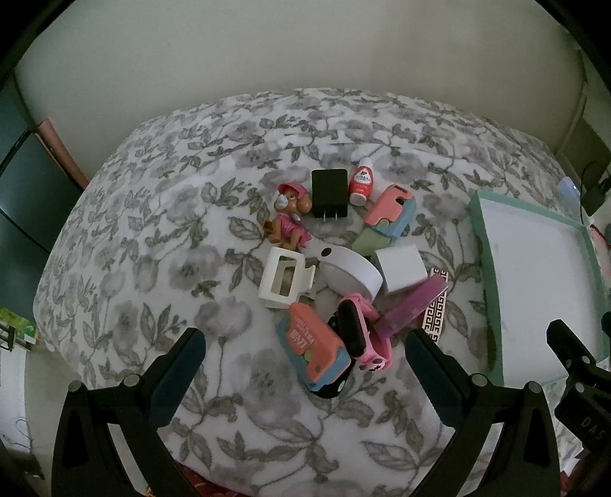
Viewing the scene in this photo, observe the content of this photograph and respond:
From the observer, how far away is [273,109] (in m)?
0.402

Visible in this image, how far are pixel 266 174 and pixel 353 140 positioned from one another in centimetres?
14.2

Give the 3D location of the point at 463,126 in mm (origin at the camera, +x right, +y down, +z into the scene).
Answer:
(314, -269, 327)

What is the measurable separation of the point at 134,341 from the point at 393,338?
28.9cm

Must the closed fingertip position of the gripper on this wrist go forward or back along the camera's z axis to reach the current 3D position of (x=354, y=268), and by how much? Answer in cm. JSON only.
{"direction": "forward", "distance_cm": 5.0}

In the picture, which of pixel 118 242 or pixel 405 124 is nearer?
pixel 118 242

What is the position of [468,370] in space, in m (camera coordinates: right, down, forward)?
(0.155, 0.102, 0.166)

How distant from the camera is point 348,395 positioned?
0.578 feet

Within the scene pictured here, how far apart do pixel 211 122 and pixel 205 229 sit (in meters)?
0.311

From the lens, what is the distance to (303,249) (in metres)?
0.246

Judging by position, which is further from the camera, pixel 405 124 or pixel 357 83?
pixel 357 83

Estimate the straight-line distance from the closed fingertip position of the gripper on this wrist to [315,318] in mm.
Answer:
51

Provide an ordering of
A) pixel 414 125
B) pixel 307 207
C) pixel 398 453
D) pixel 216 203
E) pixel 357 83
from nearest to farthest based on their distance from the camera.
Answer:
pixel 398 453 → pixel 307 207 → pixel 216 203 → pixel 414 125 → pixel 357 83

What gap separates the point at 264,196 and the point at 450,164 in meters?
0.272

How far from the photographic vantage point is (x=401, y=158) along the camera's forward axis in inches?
11.15

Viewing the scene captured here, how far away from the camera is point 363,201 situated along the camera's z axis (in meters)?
0.253

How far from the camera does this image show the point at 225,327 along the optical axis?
0.217 m

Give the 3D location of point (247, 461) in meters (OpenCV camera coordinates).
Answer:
(-0.052, 0.181, 0.152)

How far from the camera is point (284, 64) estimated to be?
1.340 ft

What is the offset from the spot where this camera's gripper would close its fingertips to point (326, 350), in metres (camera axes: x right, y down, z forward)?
(0.015, 0.026, 0.023)

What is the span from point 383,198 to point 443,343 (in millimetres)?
162

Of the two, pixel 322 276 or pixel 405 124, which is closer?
pixel 322 276

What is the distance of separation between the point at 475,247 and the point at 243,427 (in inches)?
12.17

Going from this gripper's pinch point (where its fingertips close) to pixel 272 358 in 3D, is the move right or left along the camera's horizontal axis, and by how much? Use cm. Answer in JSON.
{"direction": "left", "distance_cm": 2.9}

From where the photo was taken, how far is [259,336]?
21.0 centimetres

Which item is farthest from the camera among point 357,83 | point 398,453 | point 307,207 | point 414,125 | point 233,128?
point 357,83

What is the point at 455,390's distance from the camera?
0.060 meters
